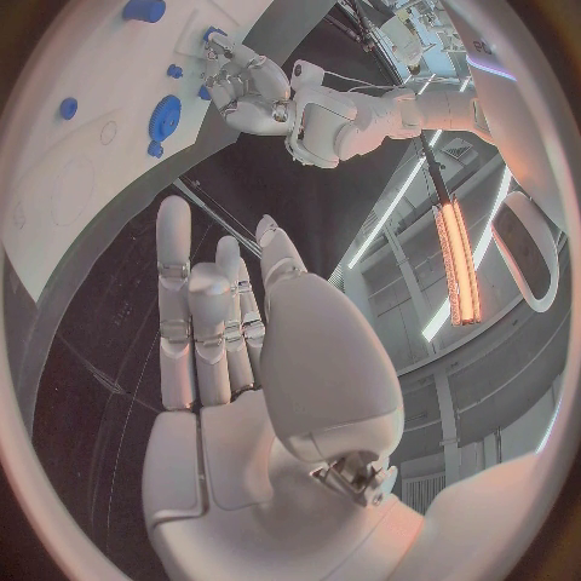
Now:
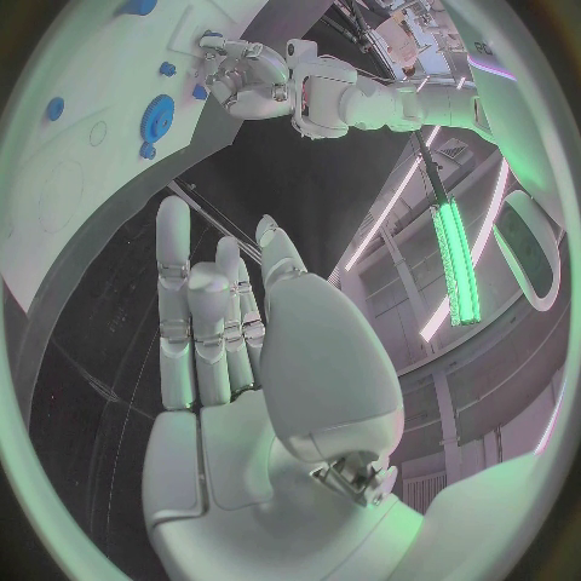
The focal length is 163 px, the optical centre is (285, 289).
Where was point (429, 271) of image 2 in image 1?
[432, 271]
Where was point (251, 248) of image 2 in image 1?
[254, 245]
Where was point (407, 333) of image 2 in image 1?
[409, 333]
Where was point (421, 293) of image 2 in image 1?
[424, 293]
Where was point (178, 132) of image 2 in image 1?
[184, 131]
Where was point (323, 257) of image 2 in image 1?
[325, 256]
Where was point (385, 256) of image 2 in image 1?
[388, 255]
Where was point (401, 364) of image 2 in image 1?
[402, 364]
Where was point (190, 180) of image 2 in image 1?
[195, 178]
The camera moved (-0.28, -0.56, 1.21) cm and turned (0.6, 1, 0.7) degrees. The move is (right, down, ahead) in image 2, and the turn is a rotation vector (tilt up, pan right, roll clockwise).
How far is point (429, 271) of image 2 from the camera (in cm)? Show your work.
In image 1: (432, 271)
Lens distortion: too large to triangulate
Depth by eye: about 204.8 cm
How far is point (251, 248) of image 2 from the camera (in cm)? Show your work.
In image 1: (254, 245)
Lens distortion: too large to triangulate
Depth by eye: about 105.8 cm
